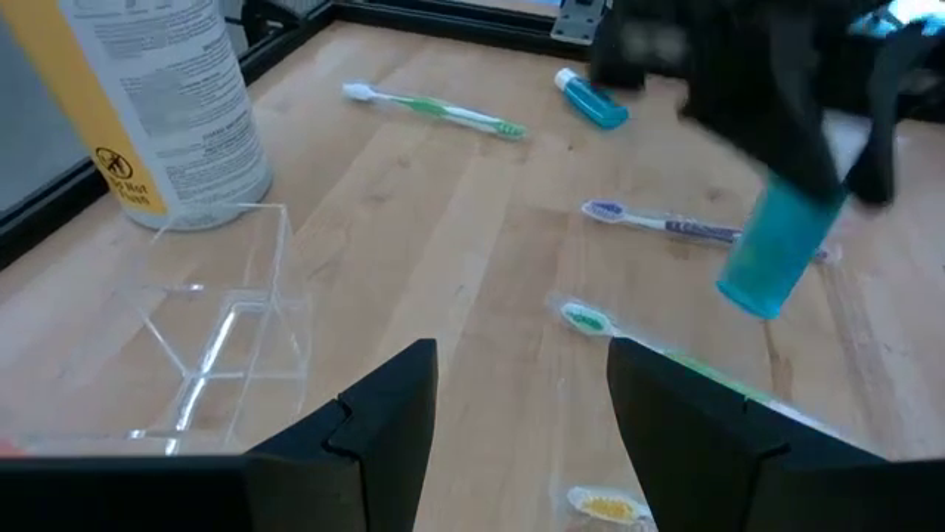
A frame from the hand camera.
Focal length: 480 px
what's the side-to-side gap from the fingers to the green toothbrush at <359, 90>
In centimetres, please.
left by 12.9

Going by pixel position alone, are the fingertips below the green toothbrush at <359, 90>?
yes

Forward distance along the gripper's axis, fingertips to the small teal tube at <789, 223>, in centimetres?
10.8

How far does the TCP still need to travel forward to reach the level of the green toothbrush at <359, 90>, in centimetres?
41.3

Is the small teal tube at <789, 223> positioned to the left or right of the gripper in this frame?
right

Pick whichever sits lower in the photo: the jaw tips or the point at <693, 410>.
the point at <693, 410>

